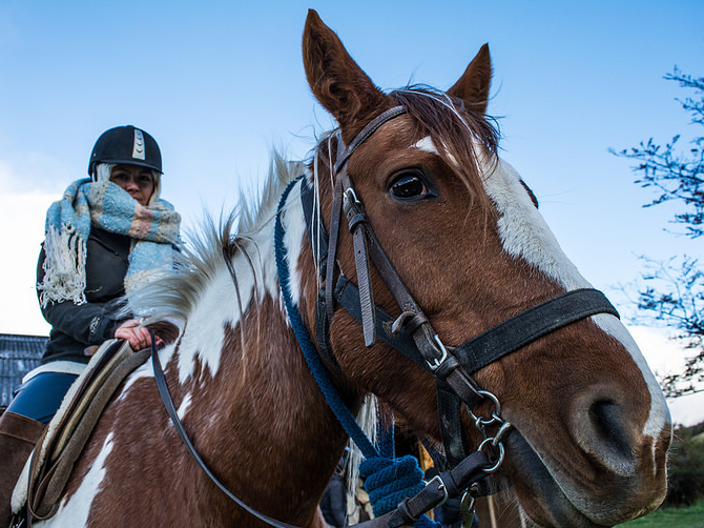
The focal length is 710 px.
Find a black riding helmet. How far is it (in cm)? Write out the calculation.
Pixel: (125, 149)
Edge pixels: (91, 149), (158, 148)
Apparent size = sqrt((158 - 91)**2 + (149 - 148)**2) = 67 px
Actual size ~ 23.0 cm
Depth = focal length * actual size / apparent size = 710 * 23.0 / 67 = 243.7 cm
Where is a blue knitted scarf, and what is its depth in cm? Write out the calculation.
Pixel: (109, 219)
Edge pixels: (45, 255), (179, 215)
Apparent size = sqrt((179 - 45)**2 + (255 - 215)**2) = 140 px
Actual size ~ 44.2 cm
Depth = focal length * actual size / apparent size = 710 * 44.2 / 140 = 224.2 cm
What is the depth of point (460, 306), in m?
1.32
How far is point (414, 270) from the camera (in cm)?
137.0
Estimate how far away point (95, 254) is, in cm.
224.5
